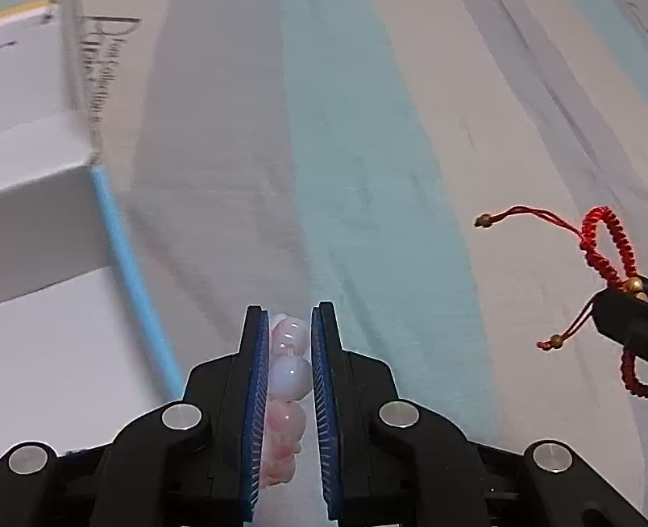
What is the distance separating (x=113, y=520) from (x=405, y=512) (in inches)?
1.64

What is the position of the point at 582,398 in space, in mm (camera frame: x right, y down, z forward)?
(224, 122, 378)

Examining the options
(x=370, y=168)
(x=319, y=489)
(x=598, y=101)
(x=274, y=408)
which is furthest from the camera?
(x=598, y=101)

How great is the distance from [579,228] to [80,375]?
0.473 metres

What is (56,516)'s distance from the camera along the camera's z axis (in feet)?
0.197

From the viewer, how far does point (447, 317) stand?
0.396 m

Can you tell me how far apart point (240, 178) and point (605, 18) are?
2.652 ft

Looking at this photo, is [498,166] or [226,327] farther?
[498,166]

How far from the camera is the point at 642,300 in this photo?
15.5 cm

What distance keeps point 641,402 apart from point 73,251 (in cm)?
50.1

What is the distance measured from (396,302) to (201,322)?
0.500 ft

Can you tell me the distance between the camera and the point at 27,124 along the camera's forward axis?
1.371 feet

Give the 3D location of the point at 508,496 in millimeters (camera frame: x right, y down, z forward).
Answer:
(29, 37, 67)

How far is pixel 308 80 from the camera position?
0.517 meters

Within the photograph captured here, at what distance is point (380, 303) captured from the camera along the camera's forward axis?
1.286 feet

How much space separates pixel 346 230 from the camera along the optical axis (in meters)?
0.420

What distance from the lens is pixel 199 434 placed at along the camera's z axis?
0.245 ft

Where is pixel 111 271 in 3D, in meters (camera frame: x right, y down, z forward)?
(-0.164, 0.009, 0.360)

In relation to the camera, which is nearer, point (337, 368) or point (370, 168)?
point (337, 368)

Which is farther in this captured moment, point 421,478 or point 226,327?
point 226,327

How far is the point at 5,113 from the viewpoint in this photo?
404mm

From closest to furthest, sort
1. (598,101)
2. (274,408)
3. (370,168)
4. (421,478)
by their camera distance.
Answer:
(421,478), (274,408), (370,168), (598,101)

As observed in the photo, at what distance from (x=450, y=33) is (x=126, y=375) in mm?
585
